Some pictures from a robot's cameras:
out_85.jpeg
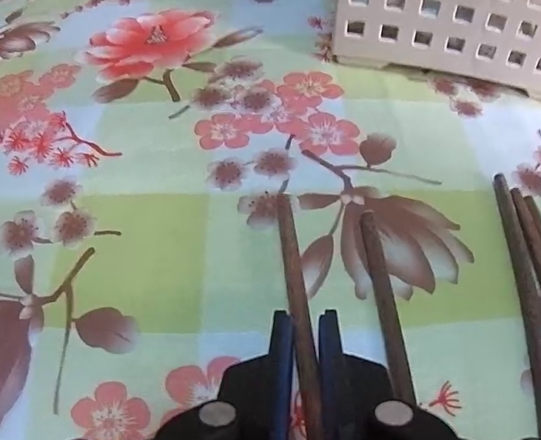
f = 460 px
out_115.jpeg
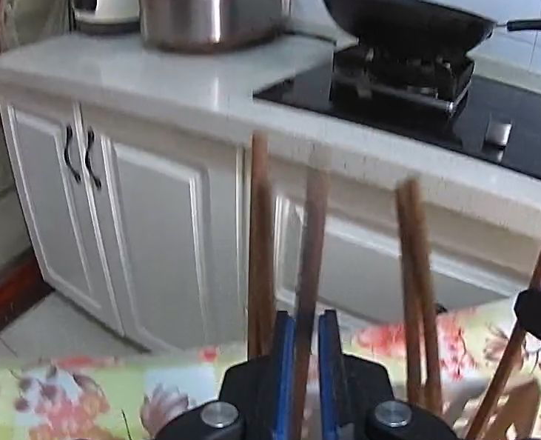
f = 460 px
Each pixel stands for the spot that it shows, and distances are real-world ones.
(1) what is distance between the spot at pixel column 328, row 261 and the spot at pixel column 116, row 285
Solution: 605 mm
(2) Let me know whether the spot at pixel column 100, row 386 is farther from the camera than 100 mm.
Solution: yes
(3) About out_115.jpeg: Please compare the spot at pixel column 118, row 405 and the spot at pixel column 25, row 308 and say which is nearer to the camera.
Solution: the spot at pixel column 118, row 405
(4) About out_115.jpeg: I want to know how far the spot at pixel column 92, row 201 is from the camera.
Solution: 924 mm
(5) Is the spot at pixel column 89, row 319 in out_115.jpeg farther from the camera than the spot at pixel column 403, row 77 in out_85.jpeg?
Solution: yes
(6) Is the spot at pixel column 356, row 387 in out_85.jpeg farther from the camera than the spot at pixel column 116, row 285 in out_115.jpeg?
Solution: no
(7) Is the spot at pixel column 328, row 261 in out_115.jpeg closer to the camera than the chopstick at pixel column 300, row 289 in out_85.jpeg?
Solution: no
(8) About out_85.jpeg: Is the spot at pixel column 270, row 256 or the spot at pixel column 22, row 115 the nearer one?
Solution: the spot at pixel column 270, row 256
